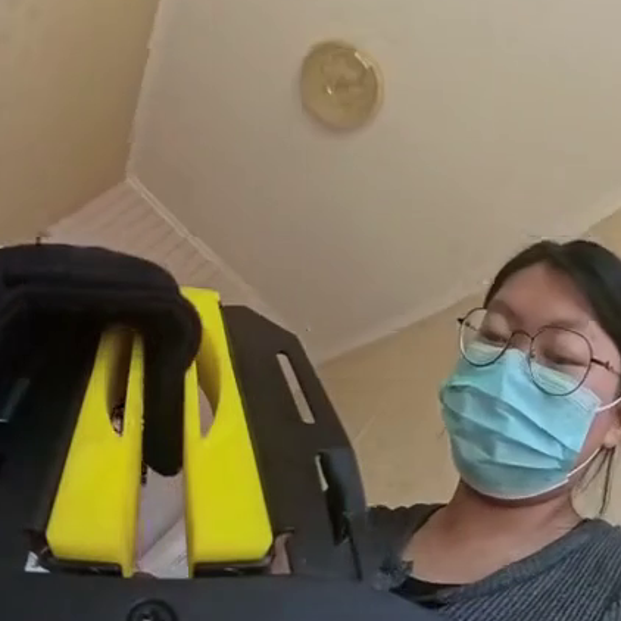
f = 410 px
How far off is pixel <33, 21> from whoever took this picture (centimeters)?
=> 112.5 centimeters
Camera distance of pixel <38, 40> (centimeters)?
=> 123.1 centimeters
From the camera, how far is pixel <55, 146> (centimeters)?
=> 185.1 centimeters
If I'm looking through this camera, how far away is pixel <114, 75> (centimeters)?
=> 183.4 centimeters
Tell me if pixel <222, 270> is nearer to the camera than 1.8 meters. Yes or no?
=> no
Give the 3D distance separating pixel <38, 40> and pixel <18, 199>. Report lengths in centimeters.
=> 103.0 centimeters
